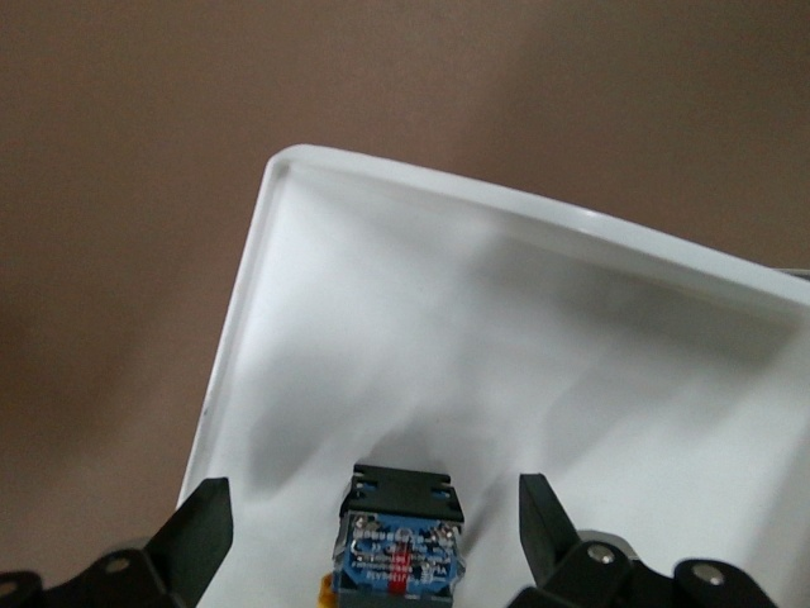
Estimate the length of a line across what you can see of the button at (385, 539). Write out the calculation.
Physical span ≈ 3.8 cm
Edge pixels: (338, 534), (458, 549)
Span in the image = √((458 − 338)² + (549 − 534)²) = 121 px
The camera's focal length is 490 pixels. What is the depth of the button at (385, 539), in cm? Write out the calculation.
Distance from the camera = focal length × physical span / span in the image = 490 × 3.8 / 121 = 15.4 cm
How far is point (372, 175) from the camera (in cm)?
14.2
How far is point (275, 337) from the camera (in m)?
0.175
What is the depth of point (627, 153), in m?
0.360
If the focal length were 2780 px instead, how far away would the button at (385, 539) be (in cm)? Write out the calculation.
Distance from the camera = focal length × physical span / span in the image = 2780 × 3.8 / 121 = 87.3 cm
